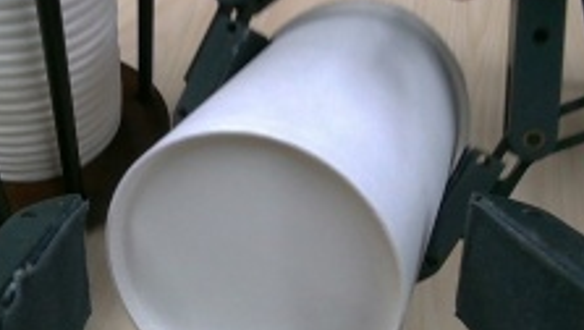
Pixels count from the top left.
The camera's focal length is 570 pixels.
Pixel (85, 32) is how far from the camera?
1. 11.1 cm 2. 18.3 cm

2. 18.3 cm

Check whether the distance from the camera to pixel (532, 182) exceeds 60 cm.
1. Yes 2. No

2. No

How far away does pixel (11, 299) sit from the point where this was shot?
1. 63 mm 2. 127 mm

1. 63 mm

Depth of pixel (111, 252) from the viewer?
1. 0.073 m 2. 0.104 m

2. 0.104 m

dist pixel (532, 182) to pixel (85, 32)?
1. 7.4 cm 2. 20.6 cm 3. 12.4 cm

2. 20.6 cm

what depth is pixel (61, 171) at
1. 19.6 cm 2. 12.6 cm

1. 19.6 cm

